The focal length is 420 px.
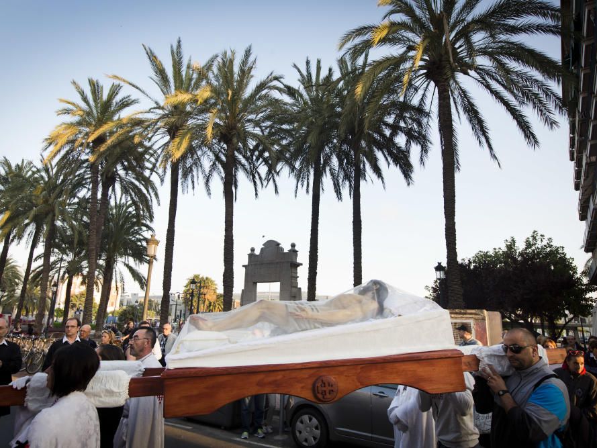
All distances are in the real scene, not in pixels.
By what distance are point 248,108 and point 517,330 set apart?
1623 centimetres

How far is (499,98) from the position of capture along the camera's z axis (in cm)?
1435

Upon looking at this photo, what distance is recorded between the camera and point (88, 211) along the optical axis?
28.8 m

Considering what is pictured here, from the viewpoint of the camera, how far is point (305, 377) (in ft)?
7.68

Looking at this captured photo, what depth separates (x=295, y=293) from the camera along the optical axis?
835 inches

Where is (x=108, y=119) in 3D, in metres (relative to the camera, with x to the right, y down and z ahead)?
(-9.23, -5.06, 20.31)

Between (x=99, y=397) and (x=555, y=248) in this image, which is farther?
(x=555, y=248)

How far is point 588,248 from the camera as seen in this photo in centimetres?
2784

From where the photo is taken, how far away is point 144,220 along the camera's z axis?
28.2 m

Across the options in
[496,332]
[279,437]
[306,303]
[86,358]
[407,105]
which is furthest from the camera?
[407,105]

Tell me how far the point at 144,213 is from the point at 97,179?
15.0 ft

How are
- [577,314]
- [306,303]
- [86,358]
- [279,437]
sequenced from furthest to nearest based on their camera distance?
[577,314], [279,437], [306,303], [86,358]

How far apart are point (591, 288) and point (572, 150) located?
13756mm

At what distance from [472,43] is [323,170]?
31.1 feet

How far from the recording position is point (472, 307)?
38597mm

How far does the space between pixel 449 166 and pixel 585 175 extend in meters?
9.24

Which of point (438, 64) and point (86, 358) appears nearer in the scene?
point (86, 358)

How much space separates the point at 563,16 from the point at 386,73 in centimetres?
540

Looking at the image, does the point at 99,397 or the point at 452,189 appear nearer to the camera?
the point at 99,397

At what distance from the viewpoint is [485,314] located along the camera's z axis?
525 inches

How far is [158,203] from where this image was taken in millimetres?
23115

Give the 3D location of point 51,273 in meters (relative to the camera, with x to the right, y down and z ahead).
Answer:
(-20.78, 4.12, 35.09)

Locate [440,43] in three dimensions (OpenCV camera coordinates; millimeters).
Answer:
(4607, -5878, 13751)
